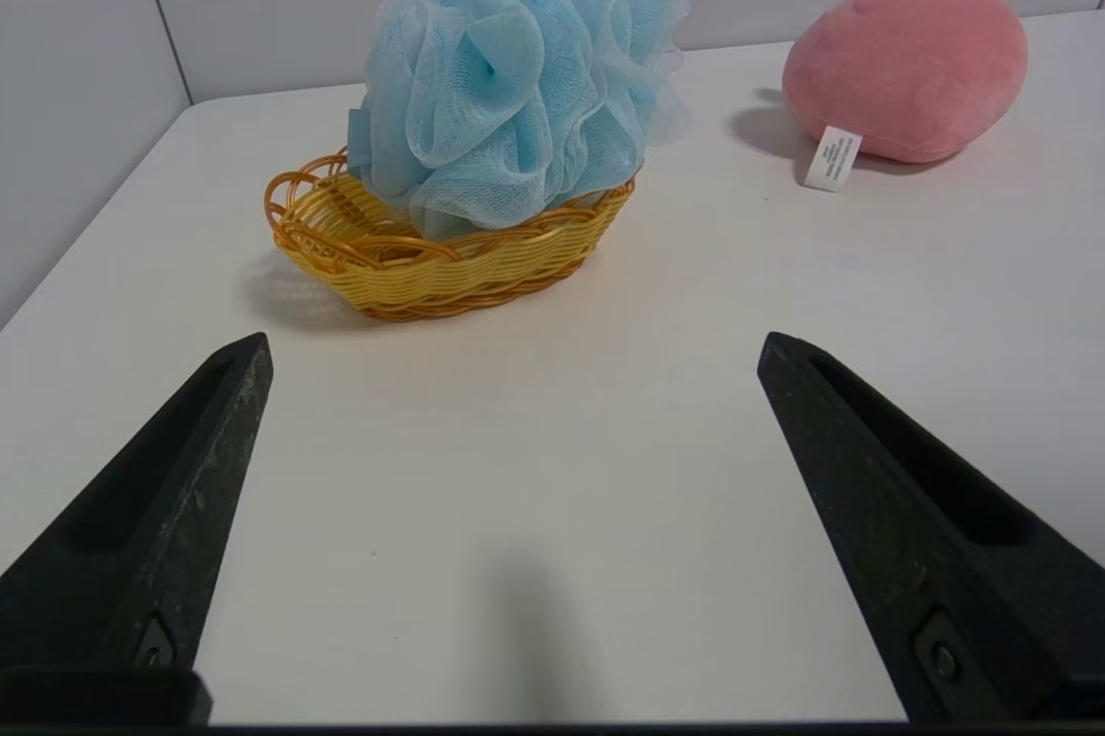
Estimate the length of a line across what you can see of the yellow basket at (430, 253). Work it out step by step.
Physical size ≈ 14.6 cm
Edge pixels: (270, 225), (587, 256)
Size in the image = √((587 − 270)² + (256 − 225)²) = 319 px
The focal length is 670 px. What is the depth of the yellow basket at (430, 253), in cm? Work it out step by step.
Depth = focal length × physical size ÷ size in the image = 670 × 14.6 ÷ 319 = 30.7 cm
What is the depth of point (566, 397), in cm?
26.9
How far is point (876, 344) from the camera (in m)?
0.277
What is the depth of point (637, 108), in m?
0.258
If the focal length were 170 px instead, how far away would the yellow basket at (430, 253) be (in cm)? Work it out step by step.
Depth = focal length × physical size ÷ size in the image = 170 × 14.6 ÷ 319 = 7.8 cm
